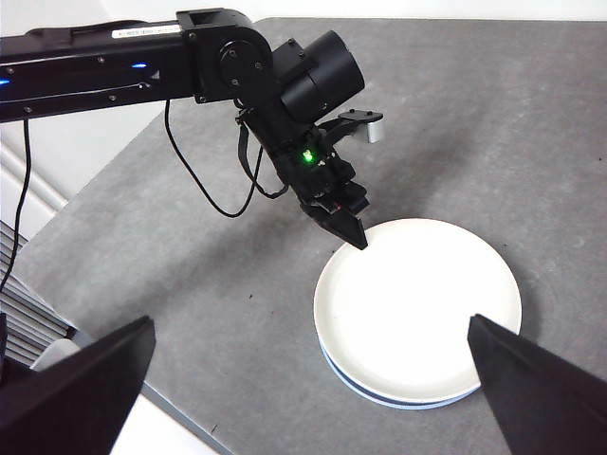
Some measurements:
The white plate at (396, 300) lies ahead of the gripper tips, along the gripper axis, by 310 millimeters.
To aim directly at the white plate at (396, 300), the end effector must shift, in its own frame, down.
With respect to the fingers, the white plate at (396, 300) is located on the right.
